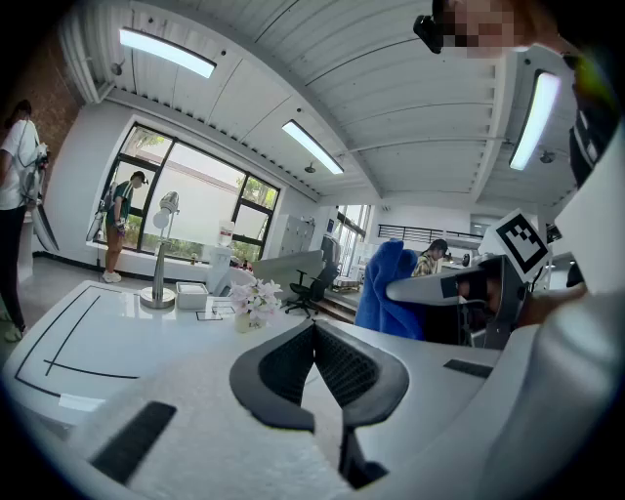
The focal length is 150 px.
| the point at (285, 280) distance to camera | 300 cm |
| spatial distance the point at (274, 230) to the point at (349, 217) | 349 cm |
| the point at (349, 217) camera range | 580 cm |
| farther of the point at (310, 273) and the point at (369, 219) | the point at (369, 219) |
